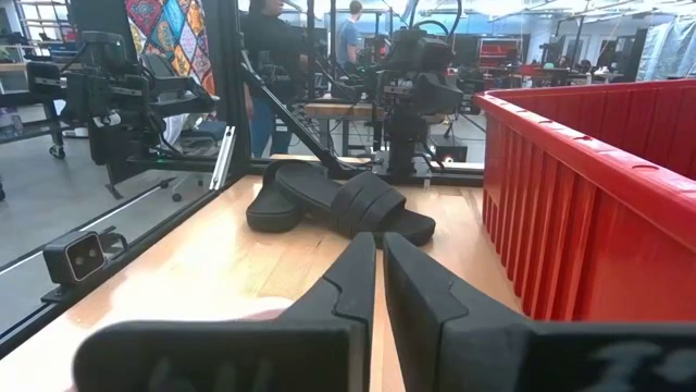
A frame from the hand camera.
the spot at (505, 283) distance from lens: 0.419 meters.
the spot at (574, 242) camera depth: 0.249 meters.
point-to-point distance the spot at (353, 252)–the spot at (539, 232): 0.288 meters.
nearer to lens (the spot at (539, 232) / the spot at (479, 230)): The spot at (539, 232).
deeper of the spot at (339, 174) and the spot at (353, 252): The spot at (339, 174).
